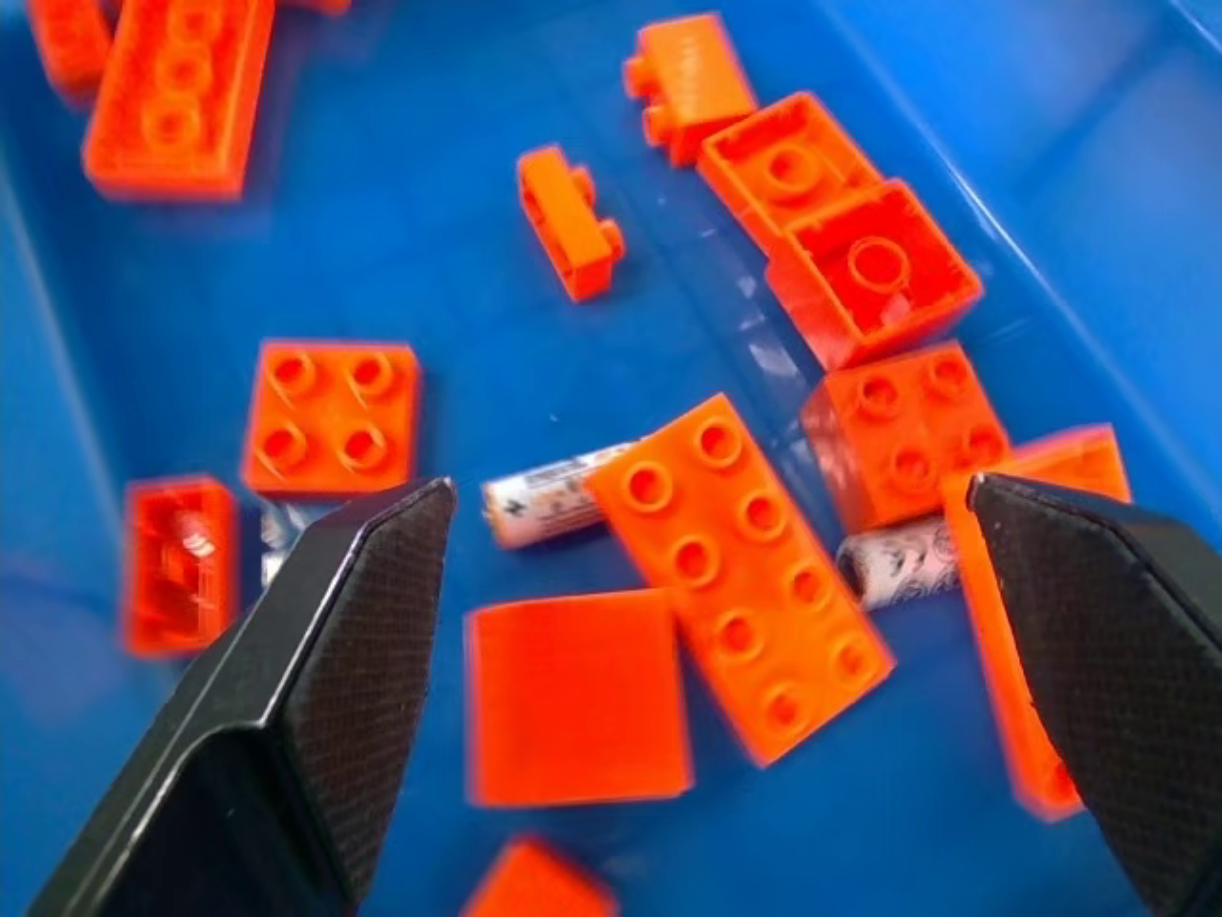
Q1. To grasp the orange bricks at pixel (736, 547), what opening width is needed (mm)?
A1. about 29 mm

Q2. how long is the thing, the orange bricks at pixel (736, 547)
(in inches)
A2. about 2.3 in

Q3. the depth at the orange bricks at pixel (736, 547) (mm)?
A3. about 133 mm

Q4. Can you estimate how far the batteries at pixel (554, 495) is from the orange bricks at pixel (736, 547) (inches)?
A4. about 1.3 in

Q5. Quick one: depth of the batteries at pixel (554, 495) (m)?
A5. about 0.138 m

